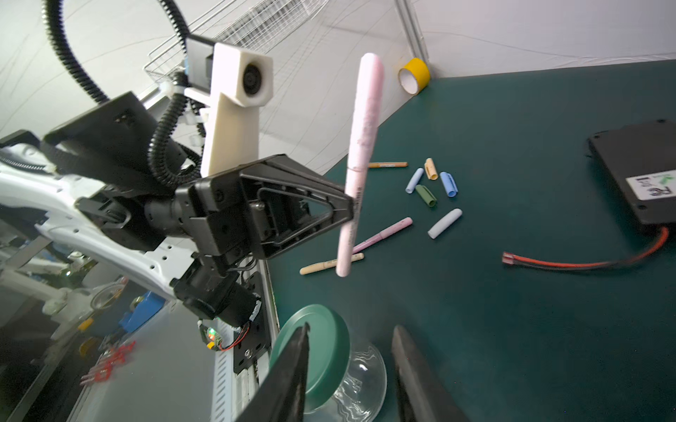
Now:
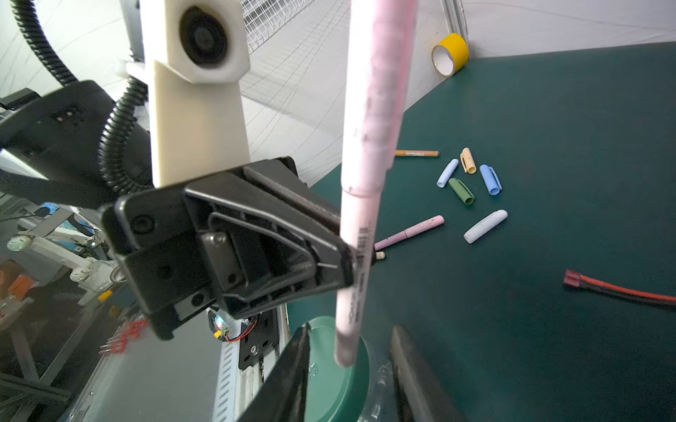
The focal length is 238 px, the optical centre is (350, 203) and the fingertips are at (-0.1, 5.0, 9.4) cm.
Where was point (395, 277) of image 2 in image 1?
[372, 273]
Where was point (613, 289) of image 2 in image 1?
[537, 263]
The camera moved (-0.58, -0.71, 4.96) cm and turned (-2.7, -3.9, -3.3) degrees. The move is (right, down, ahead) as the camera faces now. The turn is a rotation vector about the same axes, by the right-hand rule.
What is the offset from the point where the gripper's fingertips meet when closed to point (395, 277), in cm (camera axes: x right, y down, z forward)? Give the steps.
Match in image 1: (372, 273)
Lens distortion: small
Without the rotation = (372, 273) rotated by (2.7, 3.9, 3.3) degrees = (384, 263)
Disparity in y = 263 - 277 = -14 px
Pixels from centre = 263 - 203 = 60 px
Depth = (focal length · move down - pixels from centre · move ahead) / disparity = (238 · (-0.71) - 60 · 4.96) / (-14) = (-168.98 - 297.6) / (-14) = -466.58 / (-14) = 33.3 cm
Right of the camera ≈ 6.3 cm
Down from the camera ≈ 9.7 cm
From the fingertips = (right, down, depth) - fingertips = (6.3, 9.7, 33.3) - (-0.1, 5.0, 9.4) = (6.4, 4.7, 23.9) cm
If I closed now, would that point be between the fingertips? no
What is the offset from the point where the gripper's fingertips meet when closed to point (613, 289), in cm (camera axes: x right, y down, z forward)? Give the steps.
Match in image 1: (537, 263)
Lens distortion: small
Without the rotation = (537, 263) rotated by (2.7, 3.9, 3.3) degrees = (558, 266)
Disparity in x = 558 - 613 = -55 px
Pixels from centre = 558 - 350 = 208 px
Depth = (focal length · move right - pixels from centre · move ahead) / disparity = (238 · (-0.58) - 208 · 4.96) / (-55) = (-138.04 - 1031.68) / (-55) = -1169.72 / (-55) = 21.3 cm
Right of the camera ≈ 23.7 cm
Down from the camera ≈ 7.3 cm
From the fingertips = (right, down, depth) - fingertips = (23.7, 7.3, 21.3) - (-0.1, 5.0, 9.4) = (23.8, 2.3, 11.9) cm
If I closed now, would that point be between the fingertips? no
